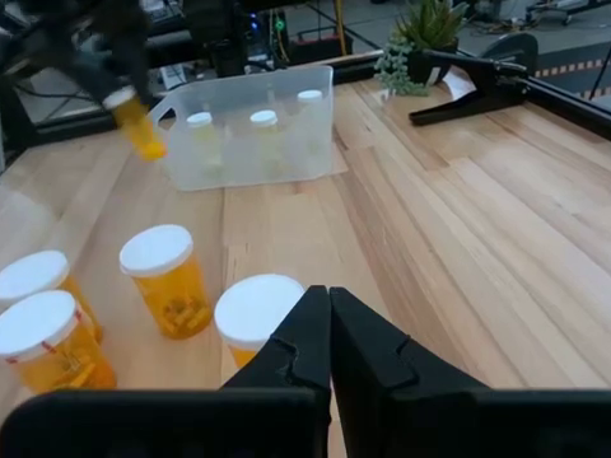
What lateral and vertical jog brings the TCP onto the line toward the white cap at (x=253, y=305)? left by 29 mm / down by 48 mm
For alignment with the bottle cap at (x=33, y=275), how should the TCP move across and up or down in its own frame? left by 170 mm / down by 58 mm
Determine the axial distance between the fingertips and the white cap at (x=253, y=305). ~77 mm
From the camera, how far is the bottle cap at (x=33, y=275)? ~252 mm
